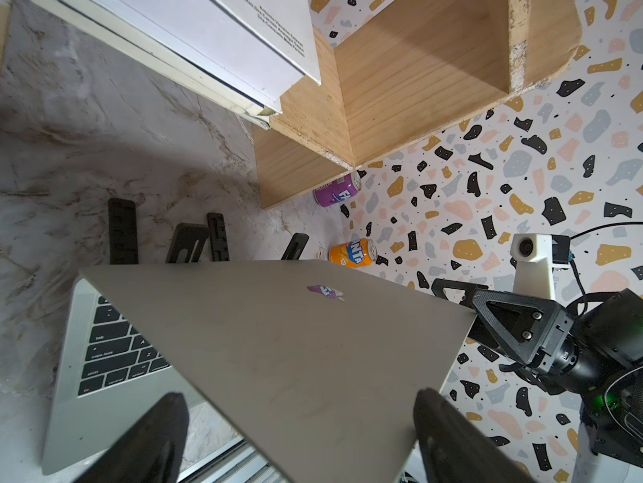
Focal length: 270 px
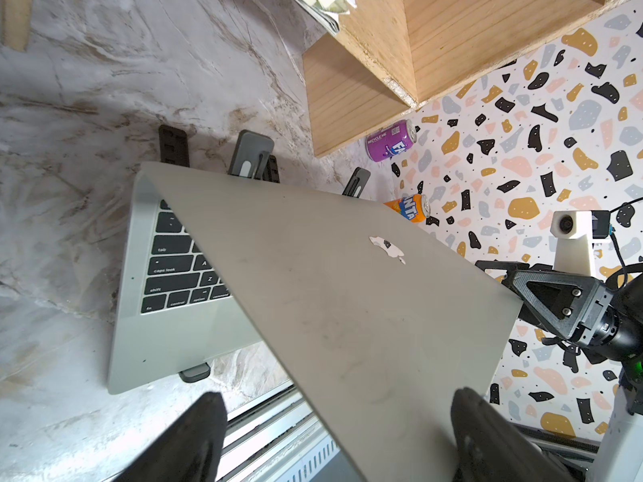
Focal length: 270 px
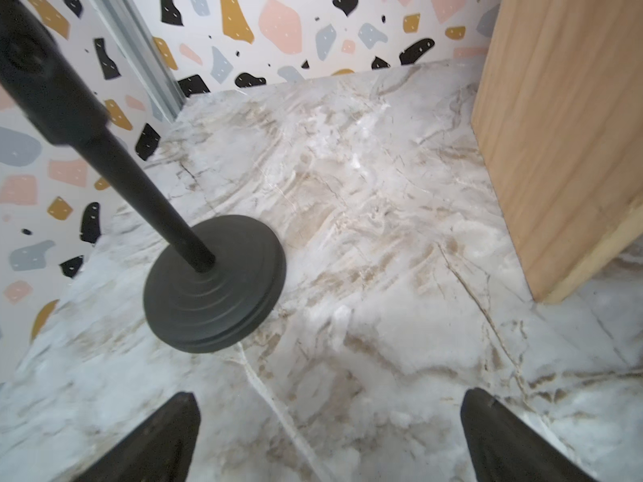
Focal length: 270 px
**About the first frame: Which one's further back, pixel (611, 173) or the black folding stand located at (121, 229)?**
Pixel (611, 173)

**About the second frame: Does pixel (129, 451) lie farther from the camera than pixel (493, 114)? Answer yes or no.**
No

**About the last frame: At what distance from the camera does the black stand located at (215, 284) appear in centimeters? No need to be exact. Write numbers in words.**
Twenty-one centimetres

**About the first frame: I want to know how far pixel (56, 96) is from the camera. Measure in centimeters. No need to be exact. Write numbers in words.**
Thirty centimetres

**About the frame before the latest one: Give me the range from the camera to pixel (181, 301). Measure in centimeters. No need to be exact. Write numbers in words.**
Twenty-five centimetres

